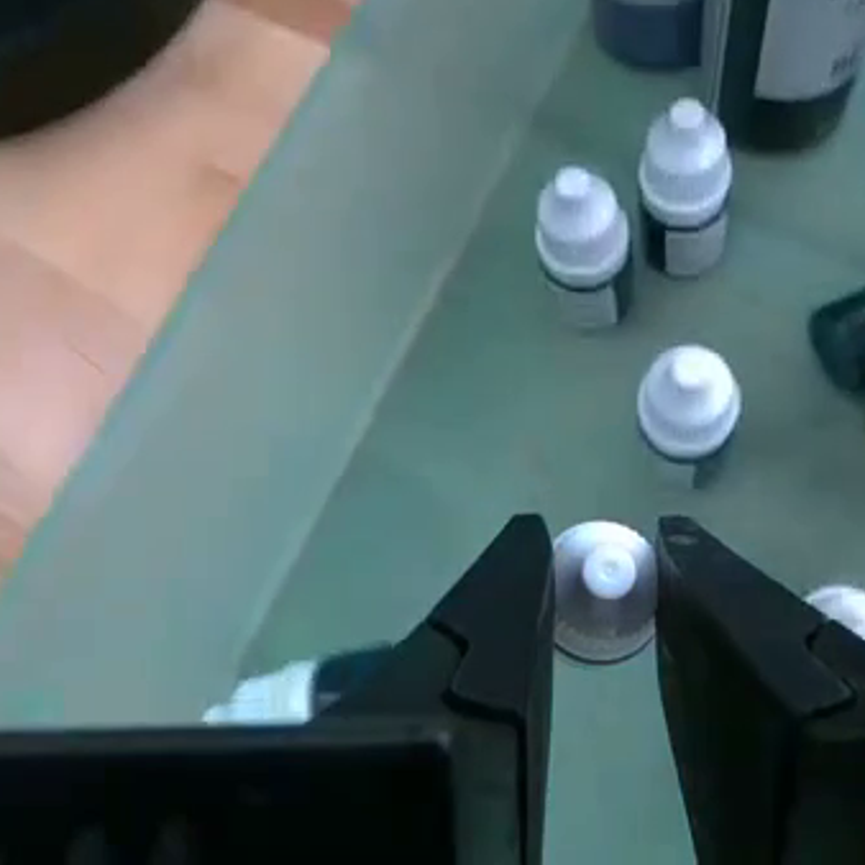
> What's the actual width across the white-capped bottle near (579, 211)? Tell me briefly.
Probably around 1.7 cm.
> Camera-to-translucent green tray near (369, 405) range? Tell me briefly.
That's 19.2 cm.
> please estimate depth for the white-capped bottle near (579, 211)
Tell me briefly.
I'd say 14.8 cm.
